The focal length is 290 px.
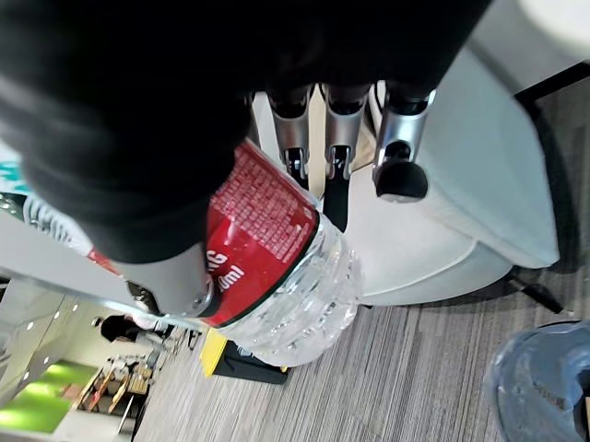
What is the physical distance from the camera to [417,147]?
12.5 centimetres

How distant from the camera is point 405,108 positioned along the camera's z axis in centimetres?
10.4

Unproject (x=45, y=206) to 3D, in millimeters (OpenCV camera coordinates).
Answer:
(-64, -8, 79)

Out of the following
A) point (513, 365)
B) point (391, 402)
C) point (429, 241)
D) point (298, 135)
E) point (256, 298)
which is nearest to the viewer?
point (256, 298)

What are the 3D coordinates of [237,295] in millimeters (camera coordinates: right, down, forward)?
(-13, 18, 89)

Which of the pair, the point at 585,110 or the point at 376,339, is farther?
the point at 376,339

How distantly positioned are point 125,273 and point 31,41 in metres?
0.044

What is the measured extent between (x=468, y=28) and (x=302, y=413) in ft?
4.592

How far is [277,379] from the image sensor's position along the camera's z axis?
1451 millimetres

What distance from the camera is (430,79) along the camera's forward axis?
0.272ft

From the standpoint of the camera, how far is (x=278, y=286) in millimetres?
93

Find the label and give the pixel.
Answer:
[263,250]

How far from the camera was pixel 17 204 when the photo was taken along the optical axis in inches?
3.15

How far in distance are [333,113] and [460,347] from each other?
87.2cm

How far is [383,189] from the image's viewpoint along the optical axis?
0.126 metres

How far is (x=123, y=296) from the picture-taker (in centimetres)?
150.4

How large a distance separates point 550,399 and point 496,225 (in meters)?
0.248

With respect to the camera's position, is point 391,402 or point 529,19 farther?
point 391,402
